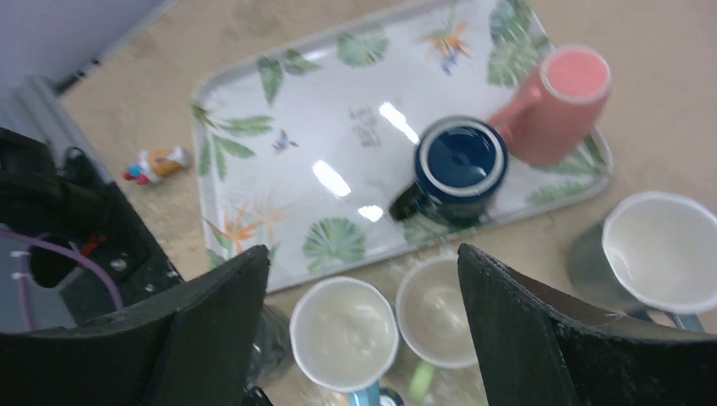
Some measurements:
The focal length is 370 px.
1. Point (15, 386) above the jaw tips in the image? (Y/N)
N
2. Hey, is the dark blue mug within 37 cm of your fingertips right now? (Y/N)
Y
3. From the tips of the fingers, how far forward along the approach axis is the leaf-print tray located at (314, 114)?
About 31.7 cm
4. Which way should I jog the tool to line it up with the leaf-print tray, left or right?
Left
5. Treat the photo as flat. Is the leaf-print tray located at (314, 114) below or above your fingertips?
Above
